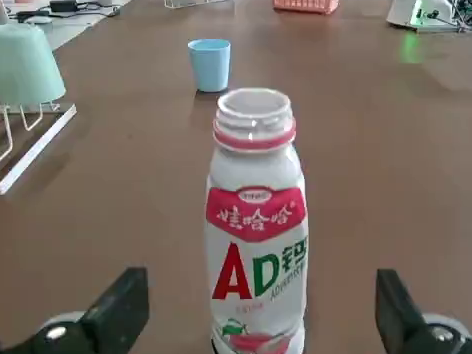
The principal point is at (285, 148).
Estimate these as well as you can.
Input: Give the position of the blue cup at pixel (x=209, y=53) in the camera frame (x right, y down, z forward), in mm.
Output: (-133, -166, 676)
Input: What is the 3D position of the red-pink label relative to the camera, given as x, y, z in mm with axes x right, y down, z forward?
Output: (-14, 32, 190)
